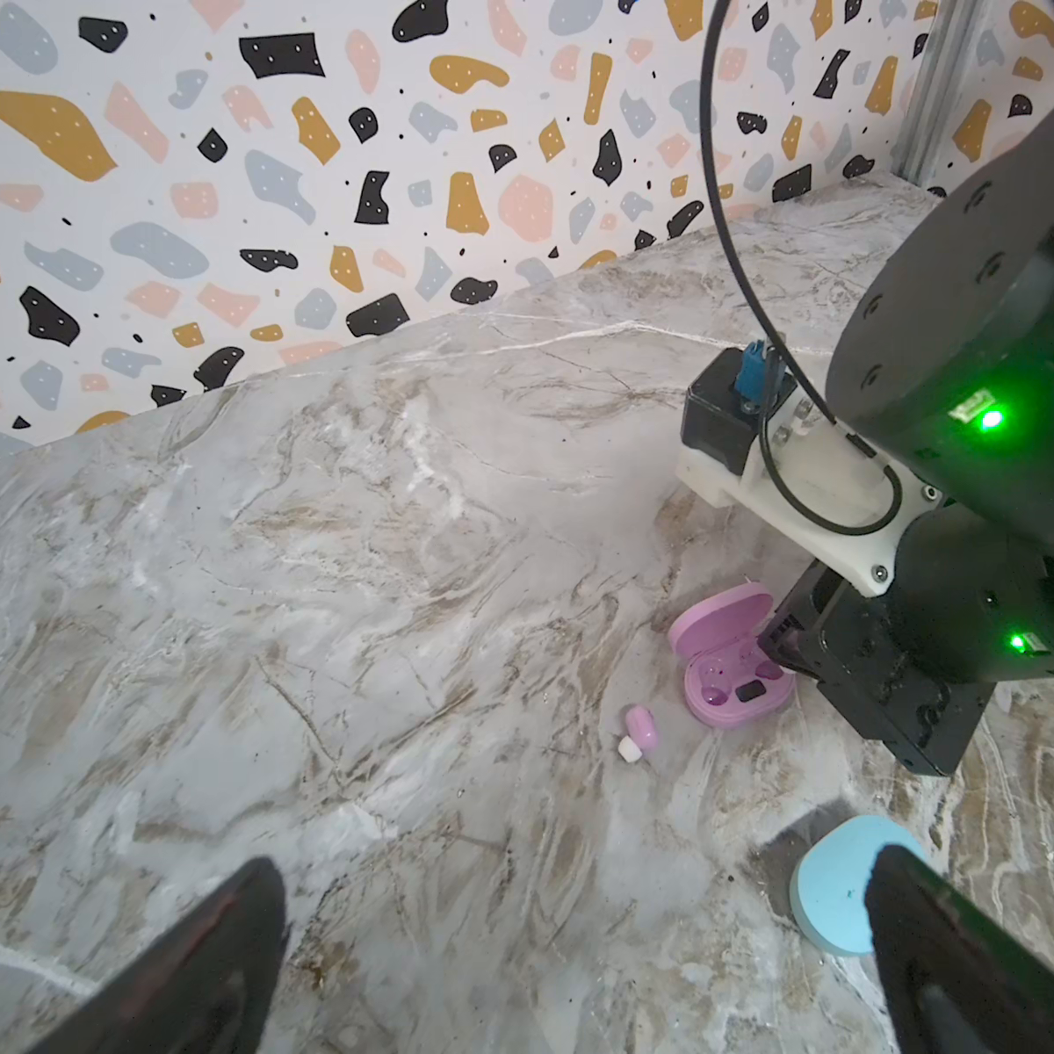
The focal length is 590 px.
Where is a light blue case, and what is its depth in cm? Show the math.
Location: (831, 885)
Opposite edges: (815, 944), (885, 816)
Span in pixels = sqrt((885 - 815)^2 + (944 - 816)^2) = 146 px
True span: about 5.9 cm
Depth = focal length * true span / span in pixels = 590 * 5.9 / 146 = 23.8 cm
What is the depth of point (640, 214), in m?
0.63
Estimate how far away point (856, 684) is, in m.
0.20
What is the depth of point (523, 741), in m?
0.32
